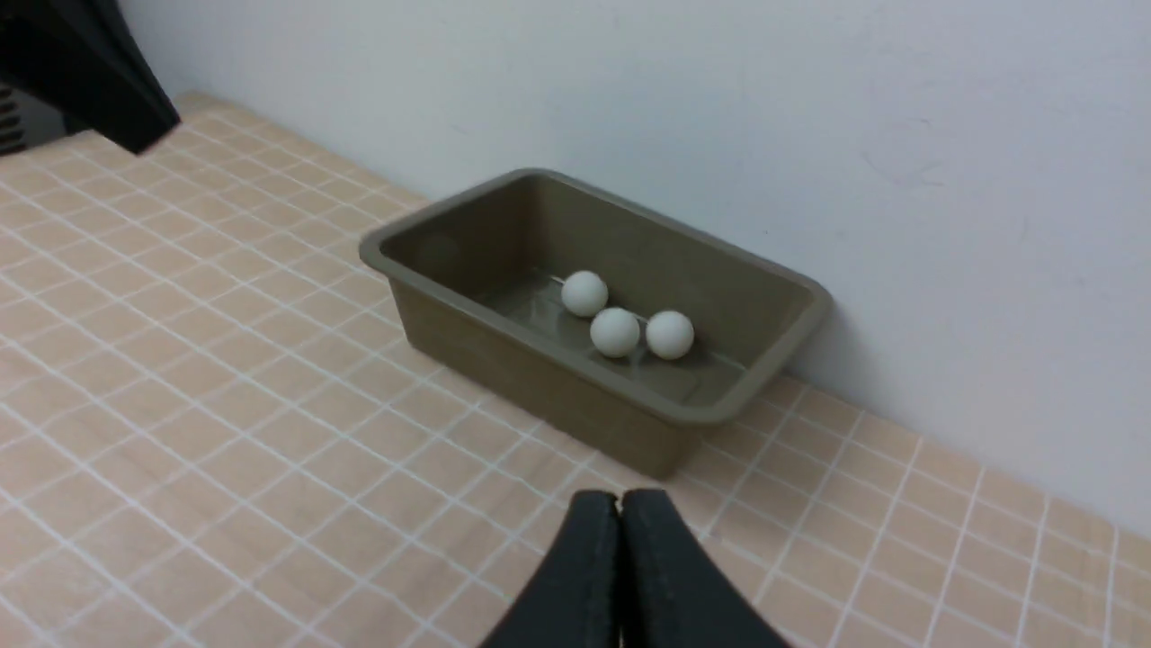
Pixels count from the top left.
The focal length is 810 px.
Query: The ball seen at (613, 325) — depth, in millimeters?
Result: 643 millimeters
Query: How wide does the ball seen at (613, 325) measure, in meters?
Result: 0.04 meters
